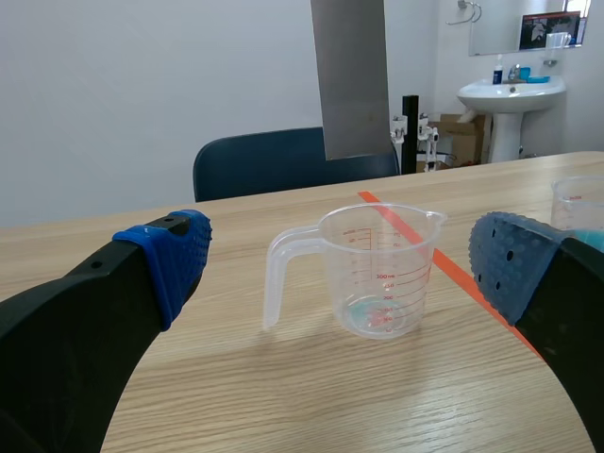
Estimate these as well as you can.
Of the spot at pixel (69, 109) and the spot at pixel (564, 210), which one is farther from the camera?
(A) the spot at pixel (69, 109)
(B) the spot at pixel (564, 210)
(A)
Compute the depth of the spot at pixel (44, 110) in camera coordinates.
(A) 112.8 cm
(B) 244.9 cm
(A)
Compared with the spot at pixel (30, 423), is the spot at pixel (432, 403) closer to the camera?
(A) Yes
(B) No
(B)
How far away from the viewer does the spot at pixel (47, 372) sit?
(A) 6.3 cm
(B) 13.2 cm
(A)
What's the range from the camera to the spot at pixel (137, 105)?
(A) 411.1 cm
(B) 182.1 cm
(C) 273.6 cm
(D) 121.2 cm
(D)
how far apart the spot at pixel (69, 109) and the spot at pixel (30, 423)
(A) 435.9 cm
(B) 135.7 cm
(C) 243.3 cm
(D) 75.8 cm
(B)
